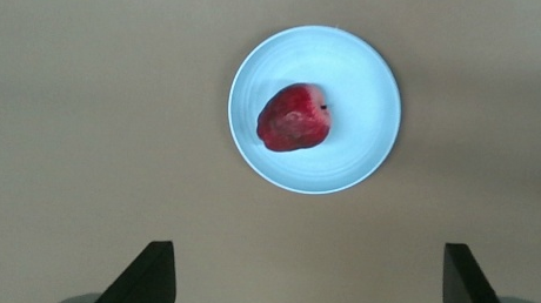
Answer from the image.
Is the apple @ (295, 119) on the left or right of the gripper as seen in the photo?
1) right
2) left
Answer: 2
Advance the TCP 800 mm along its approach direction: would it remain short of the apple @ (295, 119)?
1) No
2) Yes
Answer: 1
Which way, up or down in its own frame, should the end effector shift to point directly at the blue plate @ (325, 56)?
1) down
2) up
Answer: 2
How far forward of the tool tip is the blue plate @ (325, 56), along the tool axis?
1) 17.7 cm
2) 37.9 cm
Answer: 2
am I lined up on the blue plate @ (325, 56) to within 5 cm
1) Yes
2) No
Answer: 2
